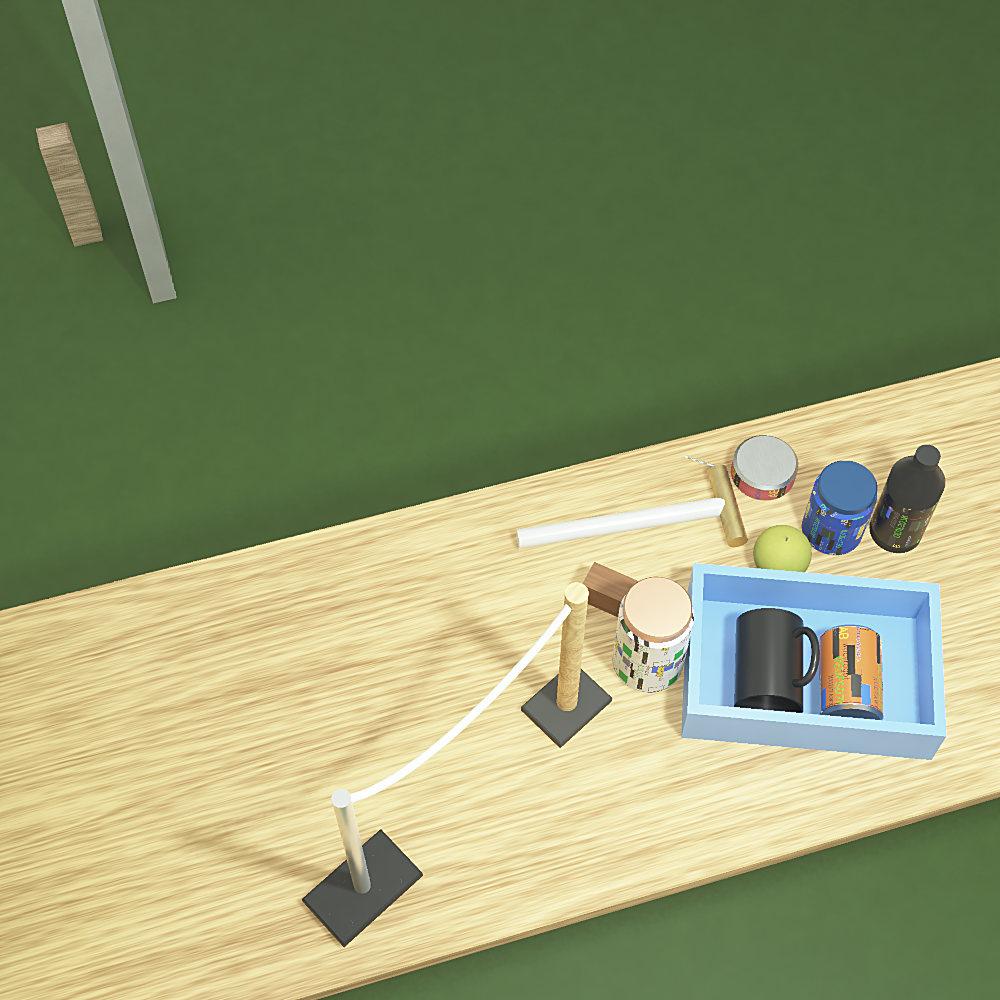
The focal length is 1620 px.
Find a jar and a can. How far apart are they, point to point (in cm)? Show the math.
Jar: pixel (652, 634), depth ~ 185.3 cm
Can: pixel (851, 673), depth ~ 191.2 cm
Gap in the image plane ~ 24.6 cm
Depth gap = 191.2 - 185.3 = 5.9 cm
Straight-line distance = sqrt(gap in the image plane**2 + depth gap**2) = sqrt(24.6**2 + 5.9**2) = 25.3 cm
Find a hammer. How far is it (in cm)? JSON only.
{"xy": [650, 518], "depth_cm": 208.0}
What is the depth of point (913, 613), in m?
2.02
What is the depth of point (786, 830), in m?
1.89
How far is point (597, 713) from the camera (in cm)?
196.2
